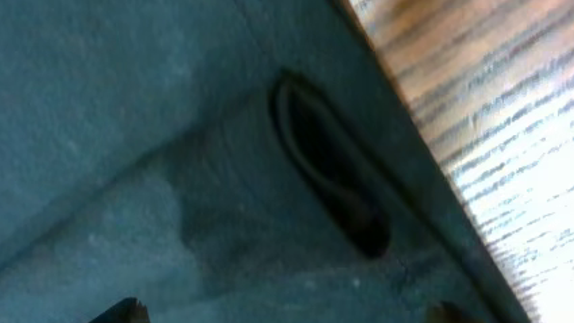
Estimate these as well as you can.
Question: Depth of the point at 531,96 from the viewer?
[A] 6.5 inches
[B] 3.7 inches
[C] 11.2 inches
Answer: [B]

Question: What's the camera depth reading for the point at 458,200?
[A] 4.3 inches
[B] 11.0 inches
[C] 6.9 inches
Answer: [A]

Question: Between the point at 386,249 and the point at 312,62, which is at greater depth?
[A] the point at 386,249
[B] the point at 312,62
Answer: [A]

Question: Give me the depth of the point at 7,84.
[A] 14.5 inches
[B] 25.4 inches
[C] 4.7 inches
[D] 8.2 inches
Answer: [C]

Question: What's the as-the-crow-flies distance from the point at 455,199 to the point at 440,61?
[A] 1.4 inches
[B] 2.5 inches
Answer: [A]

Question: Can you estimate how far the point at 7,84 is from the point at 531,96?
[A] 0.6 inches
[B] 1.2 inches
[C] 2.5 inches
[D] 5.2 inches
Answer: [D]

